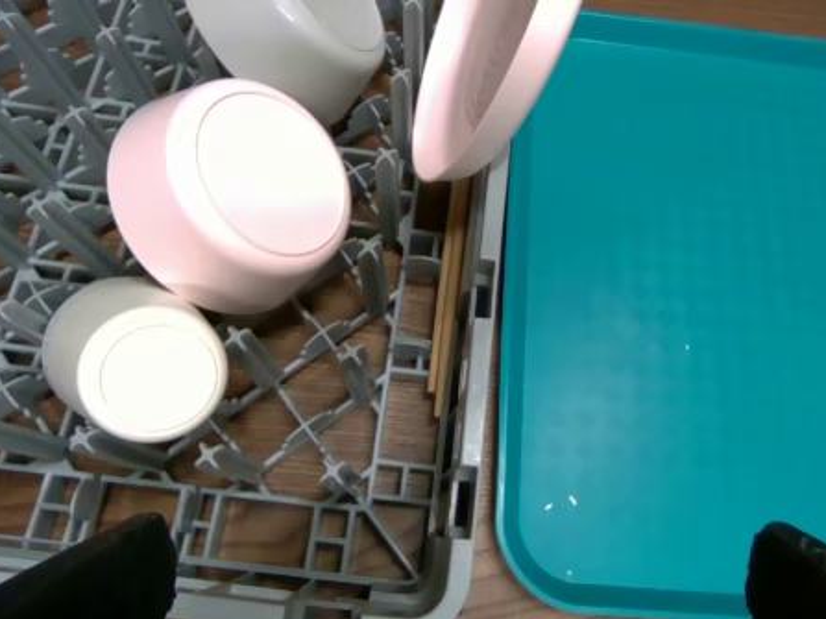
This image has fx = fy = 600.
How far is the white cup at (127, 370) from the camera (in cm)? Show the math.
Real size ≈ 5.7 cm
Edges: (94, 421), (176, 298)
Apparent size = √((176 - 94)² + (421 - 298)²) = 148 px
Depth = focal length · real size / apparent size = 600 · 5.7 / 148 = 23.1 cm
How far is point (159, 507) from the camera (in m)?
0.320
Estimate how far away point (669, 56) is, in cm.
45.4
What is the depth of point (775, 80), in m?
0.456
